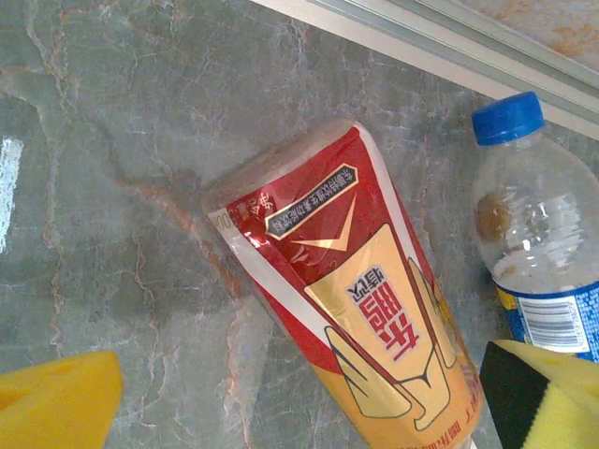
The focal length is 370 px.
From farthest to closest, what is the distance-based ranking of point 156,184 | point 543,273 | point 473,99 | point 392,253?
point 473,99, point 543,273, point 156,184, point 392,253

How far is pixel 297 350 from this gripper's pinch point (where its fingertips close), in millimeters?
104

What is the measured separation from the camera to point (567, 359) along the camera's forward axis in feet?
0.25

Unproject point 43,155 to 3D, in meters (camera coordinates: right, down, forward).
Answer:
(-0.103, -0.029, 0.149)

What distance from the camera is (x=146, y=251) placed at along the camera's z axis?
0.17 meters

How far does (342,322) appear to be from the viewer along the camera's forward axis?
0.13m

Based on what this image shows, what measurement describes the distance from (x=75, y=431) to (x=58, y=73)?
0.14m

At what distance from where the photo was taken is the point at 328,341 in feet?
0.42

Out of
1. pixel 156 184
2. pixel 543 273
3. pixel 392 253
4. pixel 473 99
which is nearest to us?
pixel 392 253

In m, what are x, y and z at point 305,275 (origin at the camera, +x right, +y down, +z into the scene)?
(0.003, 0.016, 0.121)

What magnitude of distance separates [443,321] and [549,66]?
0.23 m

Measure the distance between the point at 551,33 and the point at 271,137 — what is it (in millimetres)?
254

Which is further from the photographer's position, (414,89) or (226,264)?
(414,89)

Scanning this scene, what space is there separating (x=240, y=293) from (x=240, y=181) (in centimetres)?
5.5

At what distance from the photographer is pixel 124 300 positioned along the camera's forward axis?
0.537 ft

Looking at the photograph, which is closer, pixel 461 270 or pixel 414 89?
pixel 414 89

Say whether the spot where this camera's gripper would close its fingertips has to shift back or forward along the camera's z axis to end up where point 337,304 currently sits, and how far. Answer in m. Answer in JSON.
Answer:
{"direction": "forward", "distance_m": 0.031}

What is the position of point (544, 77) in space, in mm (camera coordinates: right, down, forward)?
(177, -106, 259)

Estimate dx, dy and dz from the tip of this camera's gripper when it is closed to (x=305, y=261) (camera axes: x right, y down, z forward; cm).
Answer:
(0.2, -2.3, 2.7)

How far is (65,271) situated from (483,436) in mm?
268

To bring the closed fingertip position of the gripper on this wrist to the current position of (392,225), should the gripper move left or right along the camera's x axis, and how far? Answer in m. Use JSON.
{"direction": "right", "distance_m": 0.034}

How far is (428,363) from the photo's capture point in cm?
14.0

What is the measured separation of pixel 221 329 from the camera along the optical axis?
0.588 feet

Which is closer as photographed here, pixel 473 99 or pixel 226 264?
pixel 226 264

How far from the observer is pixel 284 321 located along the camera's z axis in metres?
0.13

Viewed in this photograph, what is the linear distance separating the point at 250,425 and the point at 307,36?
7.82 inches

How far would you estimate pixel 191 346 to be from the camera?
0.17 metres
